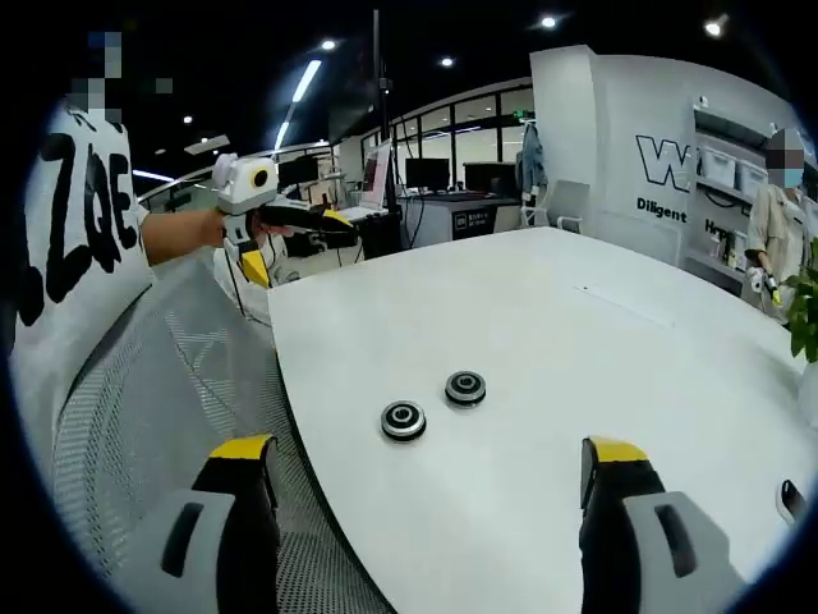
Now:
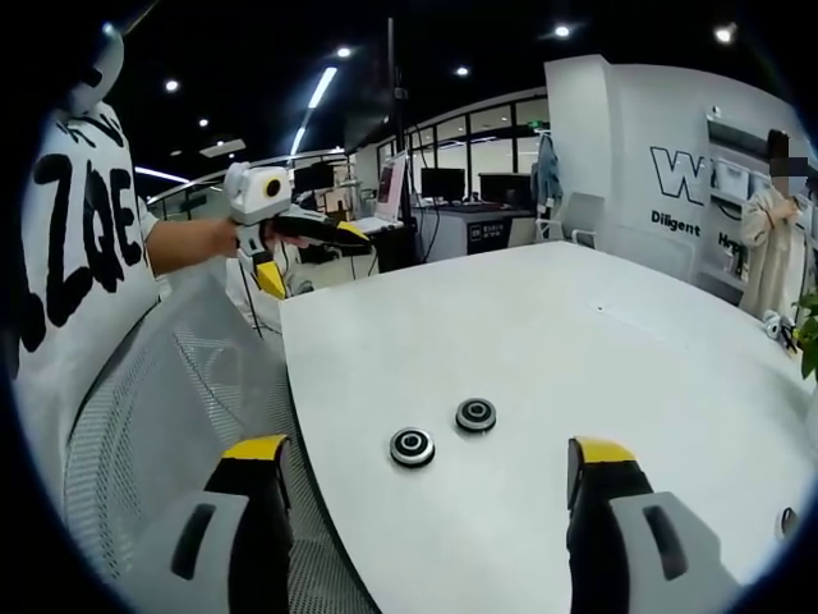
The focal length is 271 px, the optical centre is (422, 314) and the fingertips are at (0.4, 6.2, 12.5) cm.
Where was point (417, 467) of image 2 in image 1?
[408, 439]
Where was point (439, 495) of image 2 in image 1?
[431, 469]
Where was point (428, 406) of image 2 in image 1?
[417, 380]
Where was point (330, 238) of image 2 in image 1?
[316, 227]
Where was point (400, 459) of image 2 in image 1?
[391, 432]
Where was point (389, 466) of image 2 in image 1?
[380, 439]
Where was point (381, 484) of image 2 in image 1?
[373, 457]
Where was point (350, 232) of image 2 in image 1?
[336, 219]
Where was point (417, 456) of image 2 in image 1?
[408, 428]
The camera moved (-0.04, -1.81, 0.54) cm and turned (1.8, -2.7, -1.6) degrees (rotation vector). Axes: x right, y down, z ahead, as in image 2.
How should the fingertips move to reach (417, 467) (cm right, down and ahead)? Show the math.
Match in image 1: (408, 439)
Lens distortion: too large to triangulate
Depth ≈ 22.3 cm
Right of the camera ≈ -0.5 cm
Down from the camera ≈ 14.1 cm
Offset = (right, down, depth) − fingertips = (-0.5, 14.1, 22.3) − (0.4, 6.2, 12.5) = (-0.9, 7.9, 9.8) cm
Would the fingertips close on that exact spot? no
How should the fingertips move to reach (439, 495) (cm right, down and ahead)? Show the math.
Match in image 1: (431, 469)
Lens distortion: too large to triangulate
Depth ≈ 19.8 cm
Right of the camera ≈ 1.4 cm
Down from the camera ≈ 15.7 cm
Offset = (right, down, depth) − fingertips = (1.4, 15.7, 19.8) − (0.4, 6.2, 12.5) = (1.0, 9.5, 7.3) cm
Would the fingertips close on that exact spot? no
